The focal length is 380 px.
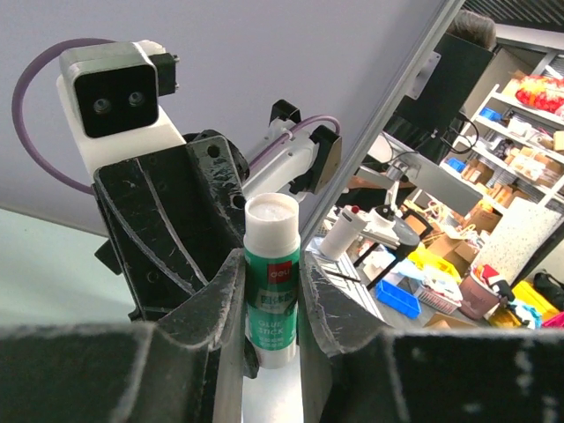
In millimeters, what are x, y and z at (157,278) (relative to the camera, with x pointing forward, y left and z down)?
(201, 66, 36)

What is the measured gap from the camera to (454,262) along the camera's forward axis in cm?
356.2

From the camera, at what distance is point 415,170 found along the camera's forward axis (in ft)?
3.414

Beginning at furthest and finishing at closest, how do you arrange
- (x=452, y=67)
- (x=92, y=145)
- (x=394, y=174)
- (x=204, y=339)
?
(x=394, y=174) → (x=452, y=67) → (x=92, y=145) → (x=204, y=339)

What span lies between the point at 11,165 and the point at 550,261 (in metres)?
4.278

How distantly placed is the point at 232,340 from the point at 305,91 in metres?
0.747

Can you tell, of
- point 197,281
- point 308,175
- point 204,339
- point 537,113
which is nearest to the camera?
point 204,339

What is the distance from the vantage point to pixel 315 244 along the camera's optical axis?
1.189 m

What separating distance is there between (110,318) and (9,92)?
1.467 feet

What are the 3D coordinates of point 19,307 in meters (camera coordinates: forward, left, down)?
(0.559, 0.392, 0.143)

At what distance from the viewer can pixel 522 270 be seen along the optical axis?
357.4cm

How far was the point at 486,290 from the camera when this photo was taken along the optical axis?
10.597 ft

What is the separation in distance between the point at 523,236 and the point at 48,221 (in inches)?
149.73

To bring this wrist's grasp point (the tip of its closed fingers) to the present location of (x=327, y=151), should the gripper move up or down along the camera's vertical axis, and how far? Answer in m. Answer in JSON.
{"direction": "up", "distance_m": 0.092}

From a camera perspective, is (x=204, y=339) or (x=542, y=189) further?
(x=542, y=189)

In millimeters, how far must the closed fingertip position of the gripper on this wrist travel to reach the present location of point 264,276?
13

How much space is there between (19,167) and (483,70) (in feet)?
3.289

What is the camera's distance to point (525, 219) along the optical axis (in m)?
3.418

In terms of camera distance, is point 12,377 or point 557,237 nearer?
point 12,377

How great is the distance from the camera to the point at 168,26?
0.672 m

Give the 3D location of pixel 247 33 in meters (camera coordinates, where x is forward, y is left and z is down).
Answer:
(0.703, 0.065, -0.332)

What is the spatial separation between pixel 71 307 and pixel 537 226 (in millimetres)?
3851

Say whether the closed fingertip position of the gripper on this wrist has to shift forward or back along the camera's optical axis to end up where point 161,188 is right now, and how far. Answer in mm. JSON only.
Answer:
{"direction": "forward", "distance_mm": 55}

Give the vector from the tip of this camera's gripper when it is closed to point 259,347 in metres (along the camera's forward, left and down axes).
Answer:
(0.006, 0.007, 0.037)

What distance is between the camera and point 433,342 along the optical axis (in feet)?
0.111

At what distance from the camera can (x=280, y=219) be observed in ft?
0.420

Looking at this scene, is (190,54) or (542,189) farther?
(542,189)
